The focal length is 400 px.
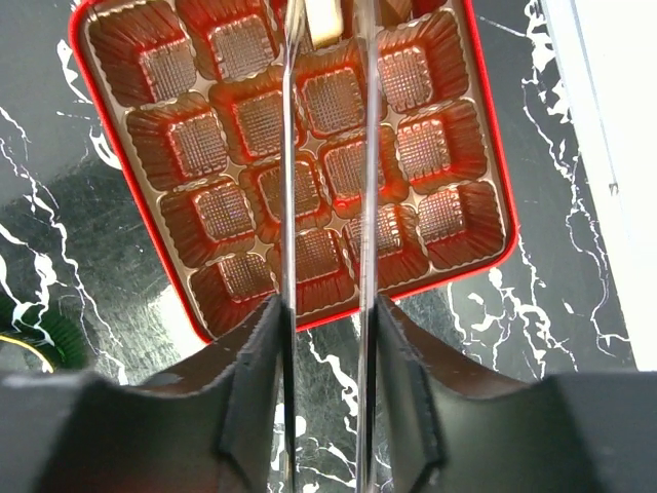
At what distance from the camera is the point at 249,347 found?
0.095 meters

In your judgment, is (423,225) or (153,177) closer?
(153,177)

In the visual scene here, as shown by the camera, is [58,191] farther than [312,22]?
Yes

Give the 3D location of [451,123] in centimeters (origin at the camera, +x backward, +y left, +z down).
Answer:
(-23.4, -6.9, -7.4)

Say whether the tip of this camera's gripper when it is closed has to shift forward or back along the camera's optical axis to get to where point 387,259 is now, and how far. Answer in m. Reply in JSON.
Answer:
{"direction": "forward", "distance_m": 0.111}

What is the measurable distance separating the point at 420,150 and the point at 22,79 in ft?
0.795

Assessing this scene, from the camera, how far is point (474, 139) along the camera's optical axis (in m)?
0.215

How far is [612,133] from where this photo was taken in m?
0.262

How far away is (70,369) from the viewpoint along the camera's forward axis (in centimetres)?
27.5

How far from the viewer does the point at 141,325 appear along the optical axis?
27.2cm

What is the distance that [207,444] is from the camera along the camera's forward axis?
0.205ft

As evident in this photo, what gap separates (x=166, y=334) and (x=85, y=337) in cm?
5.5

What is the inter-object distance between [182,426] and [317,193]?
21.1 cm

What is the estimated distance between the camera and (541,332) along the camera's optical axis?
11.42 inches

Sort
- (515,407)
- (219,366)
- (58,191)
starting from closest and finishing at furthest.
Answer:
(515,407) < (219,366) < (58,191)

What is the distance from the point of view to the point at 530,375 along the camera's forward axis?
297 millimetres

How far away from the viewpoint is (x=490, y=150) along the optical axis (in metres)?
0.207

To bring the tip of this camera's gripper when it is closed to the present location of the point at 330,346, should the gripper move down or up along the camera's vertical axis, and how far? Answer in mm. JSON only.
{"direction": "down", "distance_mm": 48}

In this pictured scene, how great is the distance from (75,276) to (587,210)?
34.6 cm

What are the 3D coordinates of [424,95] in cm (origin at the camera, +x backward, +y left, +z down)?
(-24.4, -5.6, -9.5)

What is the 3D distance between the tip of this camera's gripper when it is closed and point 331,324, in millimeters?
134

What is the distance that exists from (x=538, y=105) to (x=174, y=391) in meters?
0.273

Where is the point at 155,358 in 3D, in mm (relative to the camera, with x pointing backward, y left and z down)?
(-278, 123, 75)

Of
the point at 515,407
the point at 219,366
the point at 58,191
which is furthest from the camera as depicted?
the point at 58,191

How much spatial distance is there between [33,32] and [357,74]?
0.621 ft

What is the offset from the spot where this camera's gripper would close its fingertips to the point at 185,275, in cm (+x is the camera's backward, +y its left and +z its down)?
(-6.2, 7.6, -0.6)

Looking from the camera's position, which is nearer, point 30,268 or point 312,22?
point 312,22
